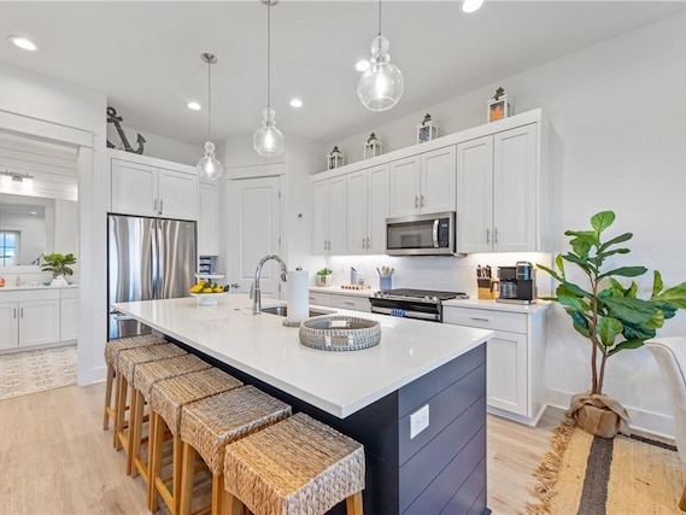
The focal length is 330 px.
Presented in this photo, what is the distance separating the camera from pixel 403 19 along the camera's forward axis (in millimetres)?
2368

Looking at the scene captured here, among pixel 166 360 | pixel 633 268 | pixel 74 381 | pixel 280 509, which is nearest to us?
pixel 280 509

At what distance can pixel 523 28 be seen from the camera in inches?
98.1

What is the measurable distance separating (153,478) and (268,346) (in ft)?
3.23

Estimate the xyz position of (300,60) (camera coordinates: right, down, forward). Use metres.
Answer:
(-0.37, -1.68, 2.83)

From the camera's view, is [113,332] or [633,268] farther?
[113,332]

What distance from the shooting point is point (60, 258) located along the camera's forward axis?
4.85 m

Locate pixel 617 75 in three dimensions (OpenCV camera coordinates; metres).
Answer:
(2.15, -1.42, 2.67)

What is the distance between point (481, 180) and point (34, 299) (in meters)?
5.75

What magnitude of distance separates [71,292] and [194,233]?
2185mm

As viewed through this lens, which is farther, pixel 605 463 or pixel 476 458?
pixel 605 463

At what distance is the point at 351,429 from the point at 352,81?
3.03 metres

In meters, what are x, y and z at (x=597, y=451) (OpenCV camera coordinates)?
(1.67, 1.27, 2.23)

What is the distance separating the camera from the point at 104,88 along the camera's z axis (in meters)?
3.25

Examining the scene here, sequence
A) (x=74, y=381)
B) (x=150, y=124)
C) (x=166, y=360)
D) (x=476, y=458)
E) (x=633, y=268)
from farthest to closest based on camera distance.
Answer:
(x=150, y=124) → (x=74, y=381) → (x=633, y=268) → (x=166, y=360) → (x=476, y=458)

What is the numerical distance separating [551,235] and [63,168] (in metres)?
6.32

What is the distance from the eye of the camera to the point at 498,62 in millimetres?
2907

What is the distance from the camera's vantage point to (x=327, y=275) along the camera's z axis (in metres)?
4.53

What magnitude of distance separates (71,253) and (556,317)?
21.2 feet

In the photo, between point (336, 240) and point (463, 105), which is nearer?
point (463, 105)

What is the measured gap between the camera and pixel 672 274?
245cm

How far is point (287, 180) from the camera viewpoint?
4.34 m

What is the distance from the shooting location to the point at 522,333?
2.56 metres
